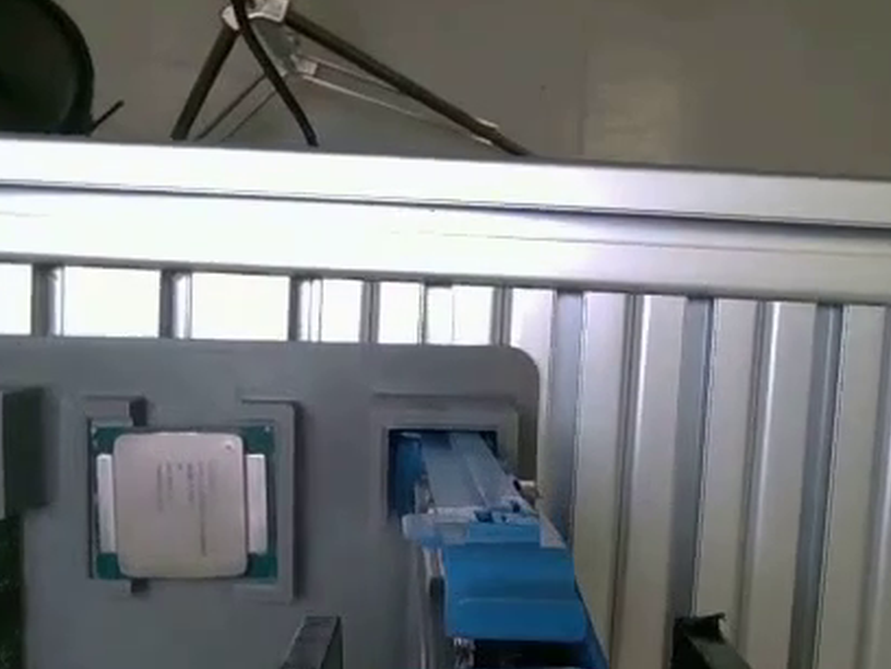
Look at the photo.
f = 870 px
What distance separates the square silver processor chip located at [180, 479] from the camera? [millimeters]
249 mm, roughly.
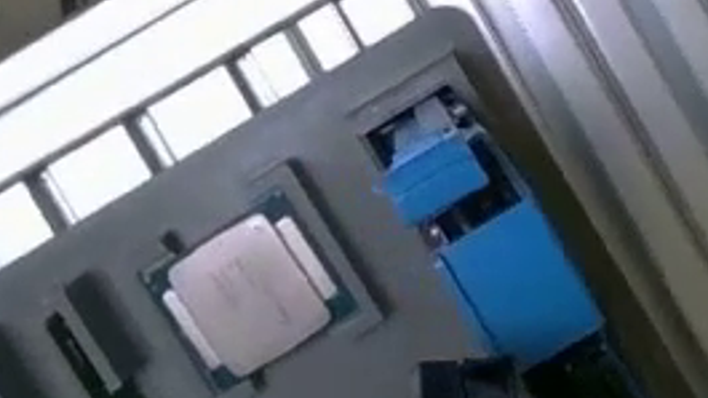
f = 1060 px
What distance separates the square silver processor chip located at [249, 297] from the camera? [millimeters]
330 mm, roughly.
